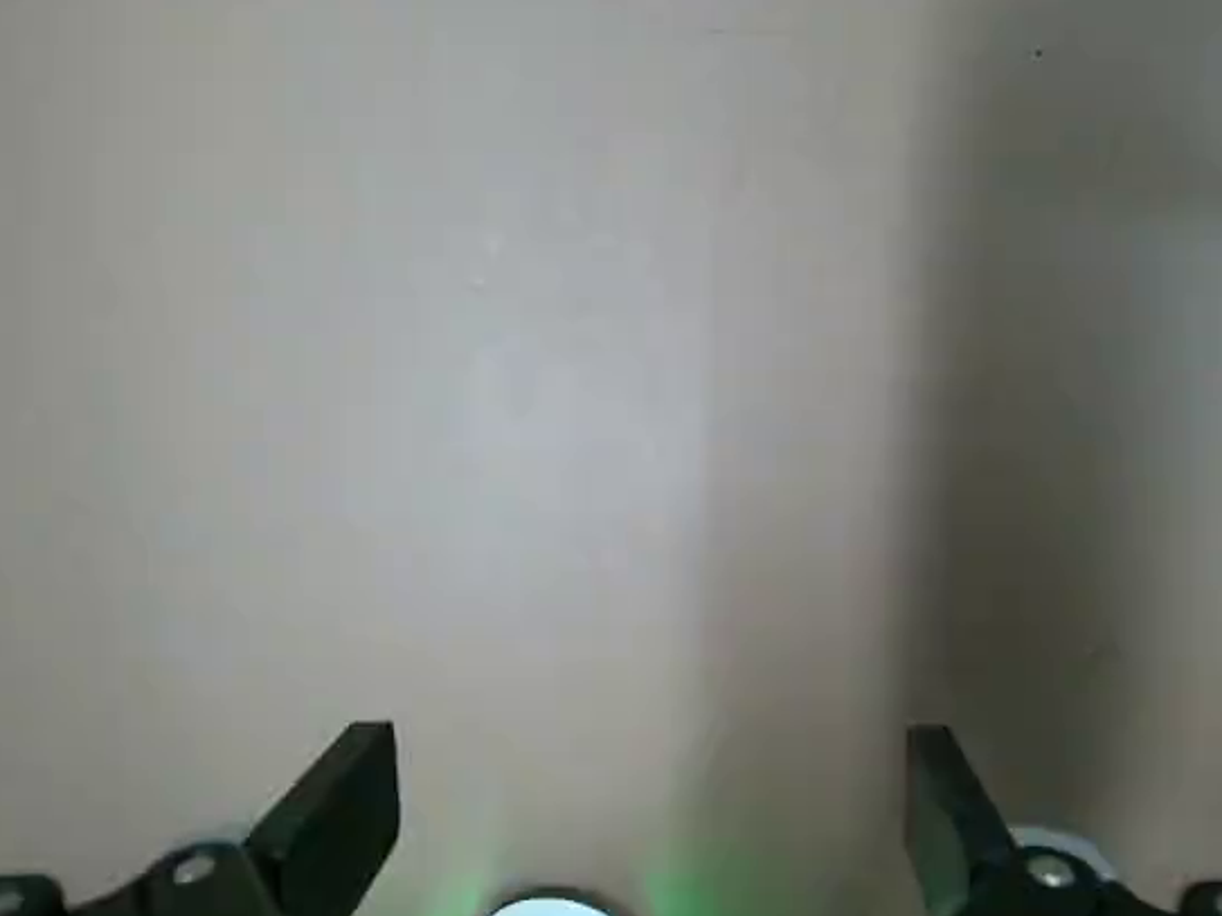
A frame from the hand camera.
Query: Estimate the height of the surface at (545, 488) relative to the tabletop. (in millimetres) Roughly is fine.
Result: 0 millimeters.
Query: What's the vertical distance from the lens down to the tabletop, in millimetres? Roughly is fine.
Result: 564 millimeters.
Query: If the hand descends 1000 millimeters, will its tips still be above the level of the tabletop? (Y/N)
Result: N.
